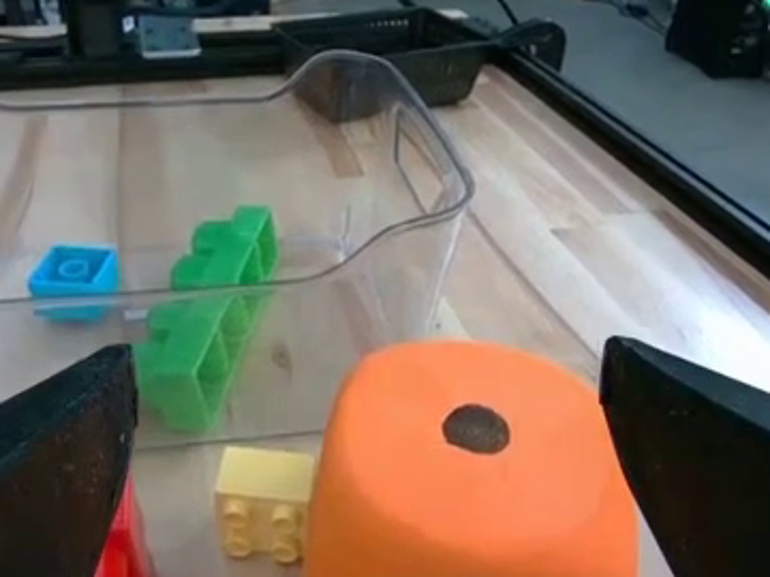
the die at (473,492) lateral displacement from the gripper axis	3 centimeters right
fingertip approach distance the die at (473,492)	4 centimeters
